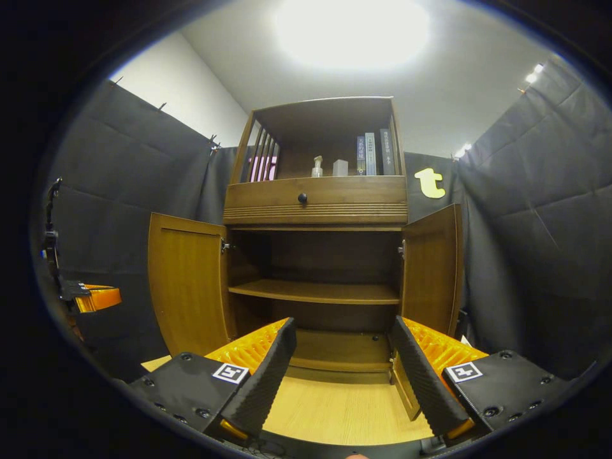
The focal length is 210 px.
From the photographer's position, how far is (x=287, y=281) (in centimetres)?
81.4

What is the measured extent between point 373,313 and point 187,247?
81.9cm

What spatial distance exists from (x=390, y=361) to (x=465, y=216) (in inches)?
43.08

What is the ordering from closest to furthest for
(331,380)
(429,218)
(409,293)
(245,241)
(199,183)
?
(429,218) → (409,293) → (331,380) → (245,241) → (199,183)

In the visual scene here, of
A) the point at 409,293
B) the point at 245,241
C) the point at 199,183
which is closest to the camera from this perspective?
the point at 409,293

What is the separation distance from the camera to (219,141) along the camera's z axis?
5.181ft

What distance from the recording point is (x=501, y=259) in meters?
0.638

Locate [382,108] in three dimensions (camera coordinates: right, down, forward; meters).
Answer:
(0.279, -0.567, 0.654)

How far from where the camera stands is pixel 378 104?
2.096ft

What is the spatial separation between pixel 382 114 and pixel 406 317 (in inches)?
33.38

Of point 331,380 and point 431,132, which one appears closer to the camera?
point 331,380

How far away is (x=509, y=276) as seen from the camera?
22.12 inches

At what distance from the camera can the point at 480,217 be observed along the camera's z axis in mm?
853

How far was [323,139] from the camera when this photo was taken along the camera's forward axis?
94.5cm

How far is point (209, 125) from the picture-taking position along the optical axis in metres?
1.512

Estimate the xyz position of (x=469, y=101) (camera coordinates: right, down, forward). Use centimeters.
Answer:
(135.6, -134.9, 102.6)

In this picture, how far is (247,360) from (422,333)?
0.108 meters

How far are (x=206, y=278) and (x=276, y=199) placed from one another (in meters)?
0.338

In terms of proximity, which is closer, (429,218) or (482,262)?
(429,218)

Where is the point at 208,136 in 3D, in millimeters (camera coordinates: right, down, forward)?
(-888, -895, 1474)

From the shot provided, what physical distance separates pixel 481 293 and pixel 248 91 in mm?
2952

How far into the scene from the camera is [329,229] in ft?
1.790
